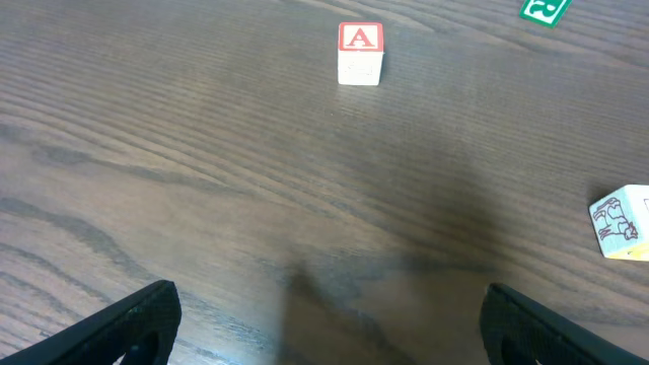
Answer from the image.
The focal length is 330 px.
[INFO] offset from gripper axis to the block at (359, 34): right: 2.3cm, then up: 6.4cm
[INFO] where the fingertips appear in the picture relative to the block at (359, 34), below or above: below
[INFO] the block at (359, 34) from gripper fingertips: 18.6cm
